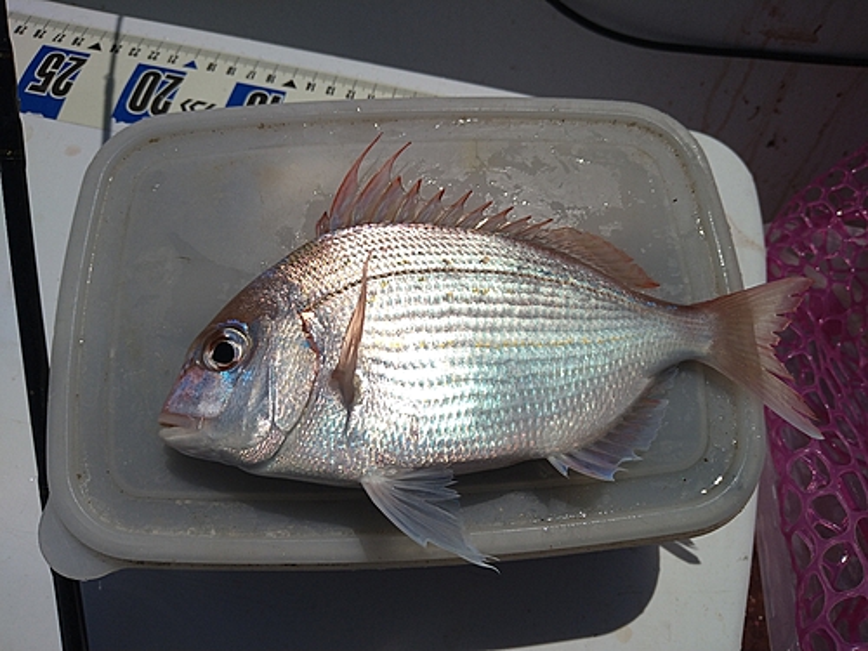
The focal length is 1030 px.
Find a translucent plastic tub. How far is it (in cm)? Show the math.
Position in the image: (264, 209)
Edge pixels: (56, 360), (738, 287)
Size in pixels = √((738 − 56)² + (360 − 287)²) = 686 px
Real size ≈ 28.8 cm
Distance from the camera = focal length × real size ÷ size in pixels = 1030 × 28.8 ÷ 686 = 43.2 cm
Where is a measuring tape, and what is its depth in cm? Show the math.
Position in the image: (155, 75)
Edge pixels: (19, 65), (422, 92)
Size in pixels = √((422 − 19)² + (92 − 65)²) = 404 px
Real size ≈ 21.2 cm
Distance from the camera = focal length × real size ÷ size in pixels = 1030 × 21.2 ÷ 404 = 54.0 cm
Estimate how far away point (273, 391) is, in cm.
37.2
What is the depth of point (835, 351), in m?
0.527
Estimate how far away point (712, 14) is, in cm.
56.9
